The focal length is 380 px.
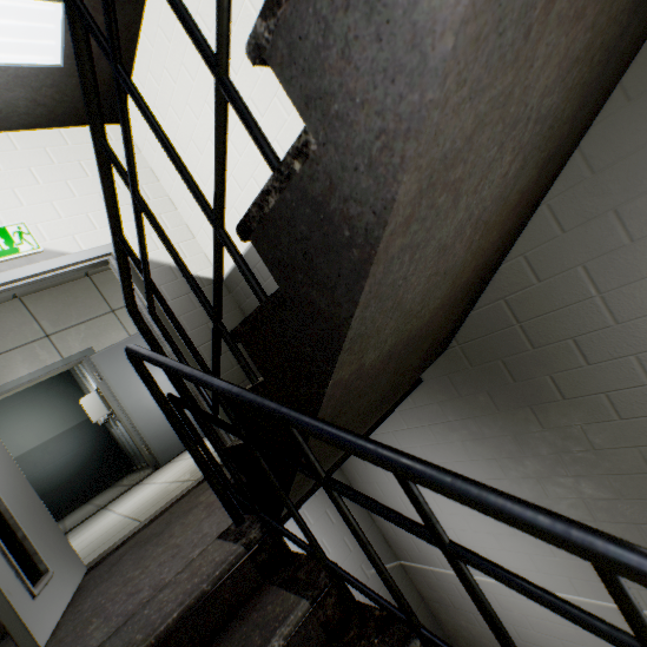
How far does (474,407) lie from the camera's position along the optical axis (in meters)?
2.49

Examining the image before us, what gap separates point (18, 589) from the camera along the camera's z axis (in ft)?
5.60

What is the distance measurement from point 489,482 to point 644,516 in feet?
2.82

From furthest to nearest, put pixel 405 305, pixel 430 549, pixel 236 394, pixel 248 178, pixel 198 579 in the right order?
pixel 430 549, pixel 248 178, pixel 198 579, pixel 236 394, pixel 405 305

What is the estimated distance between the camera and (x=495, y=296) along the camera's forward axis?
2.10 metres

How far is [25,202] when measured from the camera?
315cm

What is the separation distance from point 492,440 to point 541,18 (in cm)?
241

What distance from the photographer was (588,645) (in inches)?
105

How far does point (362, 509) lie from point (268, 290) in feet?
8.10

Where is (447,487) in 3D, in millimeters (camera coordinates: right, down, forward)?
(227, 301, 675)

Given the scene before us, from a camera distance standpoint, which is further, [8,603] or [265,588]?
[8,603]

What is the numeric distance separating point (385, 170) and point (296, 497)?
1.33 meters

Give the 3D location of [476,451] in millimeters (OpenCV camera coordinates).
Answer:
(1088, 917, 2630)

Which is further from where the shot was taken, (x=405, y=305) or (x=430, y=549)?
(x=430, y=549)

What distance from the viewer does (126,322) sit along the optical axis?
6368mm

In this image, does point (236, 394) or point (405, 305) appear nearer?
point (405, 305)

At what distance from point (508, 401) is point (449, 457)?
774mm

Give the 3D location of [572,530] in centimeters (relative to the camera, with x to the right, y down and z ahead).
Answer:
(37, 31, 55)

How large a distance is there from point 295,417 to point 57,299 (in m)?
6.46

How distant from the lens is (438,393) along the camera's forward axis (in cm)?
264

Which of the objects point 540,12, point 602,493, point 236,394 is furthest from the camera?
point 602,493

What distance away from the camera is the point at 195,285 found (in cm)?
125

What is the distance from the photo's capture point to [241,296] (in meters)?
3.81
